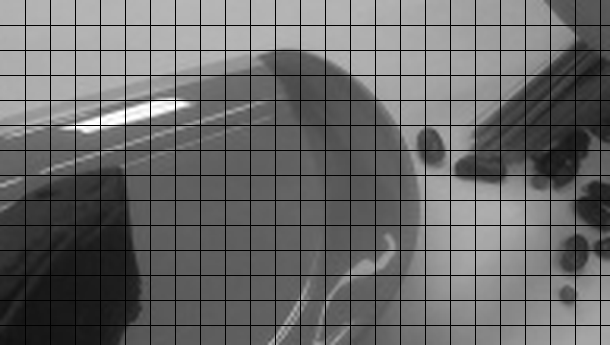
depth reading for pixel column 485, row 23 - 0.310 m
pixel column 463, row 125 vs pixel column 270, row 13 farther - Pixel column 270, row 13
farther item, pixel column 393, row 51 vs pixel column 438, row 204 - Pixel column 393, row 51
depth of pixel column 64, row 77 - 0.258 m
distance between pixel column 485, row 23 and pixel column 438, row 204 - 0.128 m
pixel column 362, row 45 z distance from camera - 0.289 m
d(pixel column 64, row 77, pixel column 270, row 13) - 0.092 m
